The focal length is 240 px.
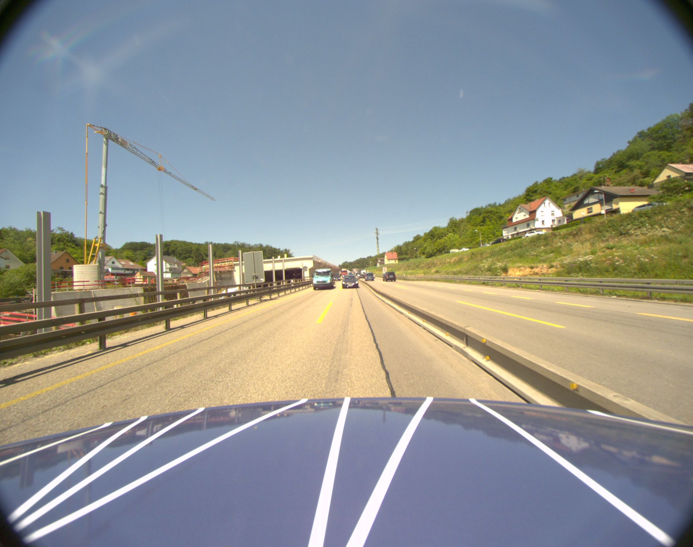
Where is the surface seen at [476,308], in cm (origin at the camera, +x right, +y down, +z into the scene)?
(560, 140, 1059)

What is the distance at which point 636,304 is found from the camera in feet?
33.9

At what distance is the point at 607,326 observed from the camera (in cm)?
679

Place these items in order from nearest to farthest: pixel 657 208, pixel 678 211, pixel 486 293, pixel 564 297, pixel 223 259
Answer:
pixel 564 297, pixel 486 293, pixel 678 211, pixel 657 208, pixel 223 259

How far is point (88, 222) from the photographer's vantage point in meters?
39.6

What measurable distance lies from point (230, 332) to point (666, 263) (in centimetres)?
2218

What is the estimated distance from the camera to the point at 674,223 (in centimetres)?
2444

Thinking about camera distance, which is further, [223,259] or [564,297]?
[223,259]

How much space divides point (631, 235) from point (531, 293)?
23220mm

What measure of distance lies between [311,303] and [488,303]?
9395 mm

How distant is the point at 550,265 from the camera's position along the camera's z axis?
22.8 m

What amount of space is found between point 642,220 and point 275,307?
1602 inches

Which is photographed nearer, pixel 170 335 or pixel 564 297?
pixel 170 335

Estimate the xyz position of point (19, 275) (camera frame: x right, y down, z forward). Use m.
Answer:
(-57.67, -0.09, 42.72)

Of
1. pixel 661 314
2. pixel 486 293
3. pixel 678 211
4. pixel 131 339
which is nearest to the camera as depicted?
pixel 131 339

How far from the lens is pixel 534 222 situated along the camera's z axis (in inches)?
2780

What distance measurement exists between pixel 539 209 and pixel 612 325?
81542 millimetres

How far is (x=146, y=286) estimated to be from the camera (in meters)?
39.0

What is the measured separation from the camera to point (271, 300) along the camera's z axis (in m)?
17.4

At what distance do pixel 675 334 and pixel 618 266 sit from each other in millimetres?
13441

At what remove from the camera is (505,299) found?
1352 cm

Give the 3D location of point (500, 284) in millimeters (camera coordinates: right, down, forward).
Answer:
(15332, 850, 24446)

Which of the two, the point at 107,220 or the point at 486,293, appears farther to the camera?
the point at 107,220
